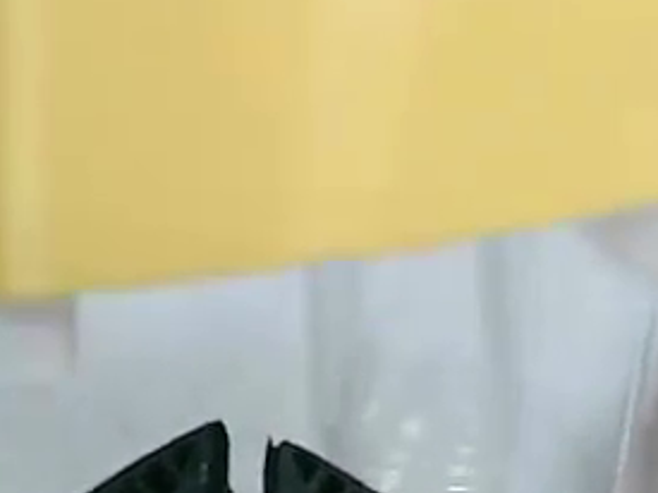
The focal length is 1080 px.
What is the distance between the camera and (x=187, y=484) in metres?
0.127

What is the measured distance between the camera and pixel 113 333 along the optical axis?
1.330ft

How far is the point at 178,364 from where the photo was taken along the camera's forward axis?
0.391 metres

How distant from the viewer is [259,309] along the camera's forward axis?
42.0 cm

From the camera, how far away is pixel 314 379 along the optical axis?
38.5cm

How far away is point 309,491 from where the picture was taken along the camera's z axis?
0.125 m

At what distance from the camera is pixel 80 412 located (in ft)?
1.203

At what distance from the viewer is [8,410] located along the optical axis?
366 mm
